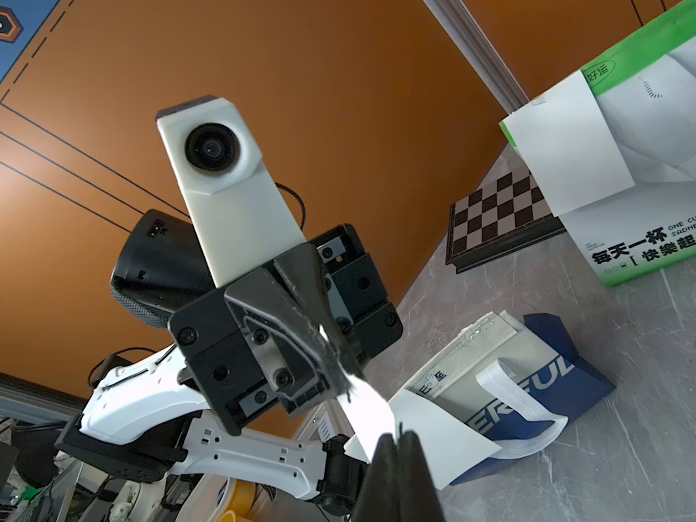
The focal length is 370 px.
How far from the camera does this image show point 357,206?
0.81 meters

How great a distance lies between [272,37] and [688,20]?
23.96 inches

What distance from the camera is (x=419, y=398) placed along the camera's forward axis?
327 mm

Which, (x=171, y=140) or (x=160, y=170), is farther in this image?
(x=160, y=170)

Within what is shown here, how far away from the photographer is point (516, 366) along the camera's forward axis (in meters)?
0.32

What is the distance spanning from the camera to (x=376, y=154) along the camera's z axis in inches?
30.94

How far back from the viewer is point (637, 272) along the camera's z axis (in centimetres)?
43.6

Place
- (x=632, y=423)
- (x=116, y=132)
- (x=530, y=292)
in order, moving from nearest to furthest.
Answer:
(x=632, y=423) < (x=530, y=292) < (x=116, y=132)

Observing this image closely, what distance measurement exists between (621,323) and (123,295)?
537 millimetres

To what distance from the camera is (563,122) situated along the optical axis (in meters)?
0.36

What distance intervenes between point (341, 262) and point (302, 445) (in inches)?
17.87

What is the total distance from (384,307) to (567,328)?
16.84 inches

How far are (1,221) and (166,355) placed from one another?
492 mm

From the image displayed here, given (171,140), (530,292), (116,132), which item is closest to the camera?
(171,140)

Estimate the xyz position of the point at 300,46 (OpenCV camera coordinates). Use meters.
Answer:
(-0.084, -0.372, 0.684)

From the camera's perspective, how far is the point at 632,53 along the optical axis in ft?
1.01

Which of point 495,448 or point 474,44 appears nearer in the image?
point 495,448

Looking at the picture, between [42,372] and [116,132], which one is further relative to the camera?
[42,372]

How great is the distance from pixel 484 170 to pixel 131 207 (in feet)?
2.45

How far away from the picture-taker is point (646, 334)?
0.41 meters

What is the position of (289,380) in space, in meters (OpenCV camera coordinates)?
(-0.023, 0.046, 0.160)

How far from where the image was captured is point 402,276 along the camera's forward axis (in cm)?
89.7

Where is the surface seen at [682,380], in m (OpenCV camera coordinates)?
(0.374, 0.125, 0.368)
